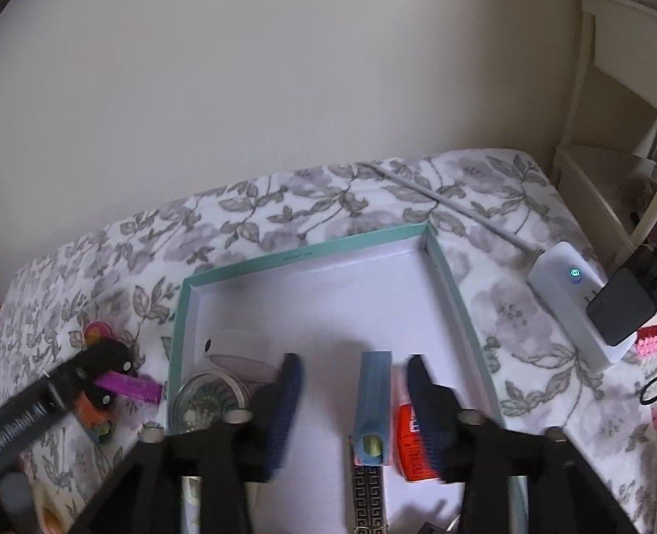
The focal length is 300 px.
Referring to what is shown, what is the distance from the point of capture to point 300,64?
28.9cm

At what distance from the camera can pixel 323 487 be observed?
0.159m

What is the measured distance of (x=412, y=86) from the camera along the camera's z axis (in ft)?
1.005

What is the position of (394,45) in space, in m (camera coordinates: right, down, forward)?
(0.071, -0.260, 0.269)

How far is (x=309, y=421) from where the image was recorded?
0.623ft

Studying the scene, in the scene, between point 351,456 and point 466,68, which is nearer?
point 351,456

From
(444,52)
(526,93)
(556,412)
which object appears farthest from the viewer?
(526,93)

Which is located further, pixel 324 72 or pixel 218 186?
pixel 218 186

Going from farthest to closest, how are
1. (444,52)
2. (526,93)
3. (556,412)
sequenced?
1. (526,93)
2. (444,52)
3. (556,412)

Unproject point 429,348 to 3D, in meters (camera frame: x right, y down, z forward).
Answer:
(0.075, 0.061, 0.206)

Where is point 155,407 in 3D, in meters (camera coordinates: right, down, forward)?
(-0.163, 0.125, 0.217)

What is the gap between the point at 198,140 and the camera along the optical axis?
35.3 cm

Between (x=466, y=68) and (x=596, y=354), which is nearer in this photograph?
(x=596, y=354)

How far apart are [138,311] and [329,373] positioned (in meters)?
0.240

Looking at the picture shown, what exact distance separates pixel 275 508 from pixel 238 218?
30.3 centimetres

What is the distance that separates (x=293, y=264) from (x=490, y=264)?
0.587ft

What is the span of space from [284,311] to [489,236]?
206 millimetres

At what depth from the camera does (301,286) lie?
261 millimetres

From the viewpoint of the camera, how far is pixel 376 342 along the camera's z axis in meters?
0.217

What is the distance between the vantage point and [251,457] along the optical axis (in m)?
0.065

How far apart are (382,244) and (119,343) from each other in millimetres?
284

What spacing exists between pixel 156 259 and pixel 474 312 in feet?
1.186

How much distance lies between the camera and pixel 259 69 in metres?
0.290
